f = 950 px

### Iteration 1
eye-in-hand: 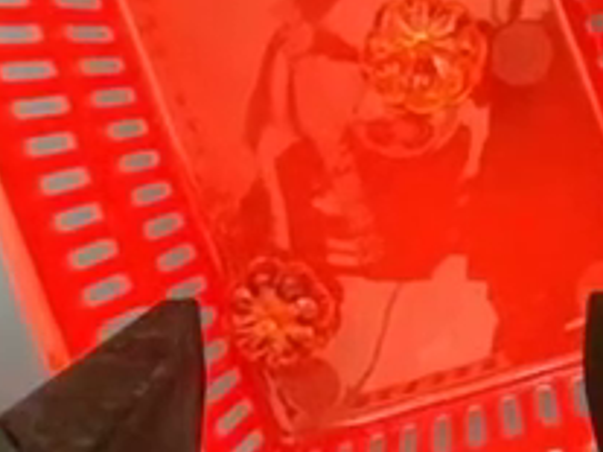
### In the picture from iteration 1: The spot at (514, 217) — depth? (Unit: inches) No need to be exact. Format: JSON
{"value_in": 8}


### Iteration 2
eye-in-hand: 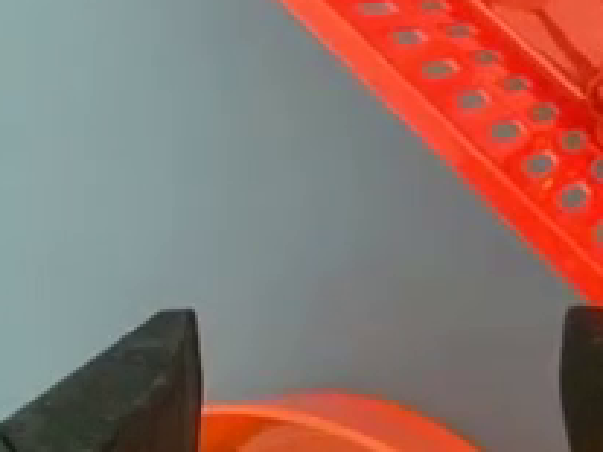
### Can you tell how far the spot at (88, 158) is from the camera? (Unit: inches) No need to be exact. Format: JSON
{"value_in": 9}

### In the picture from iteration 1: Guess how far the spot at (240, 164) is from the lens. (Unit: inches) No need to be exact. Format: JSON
{"value_in": 8}

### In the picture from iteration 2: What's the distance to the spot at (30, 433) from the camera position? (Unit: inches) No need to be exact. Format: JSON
{"value_in": 3}

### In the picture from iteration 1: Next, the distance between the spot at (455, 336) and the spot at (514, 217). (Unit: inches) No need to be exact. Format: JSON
{"value_in": 1}

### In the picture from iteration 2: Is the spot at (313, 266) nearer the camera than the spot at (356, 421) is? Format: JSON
{"value": false}

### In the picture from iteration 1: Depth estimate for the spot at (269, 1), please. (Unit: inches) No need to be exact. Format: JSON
{"value_in": 8}

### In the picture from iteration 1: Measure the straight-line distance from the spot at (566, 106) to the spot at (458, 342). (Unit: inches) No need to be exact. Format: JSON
{"value_in": 2}

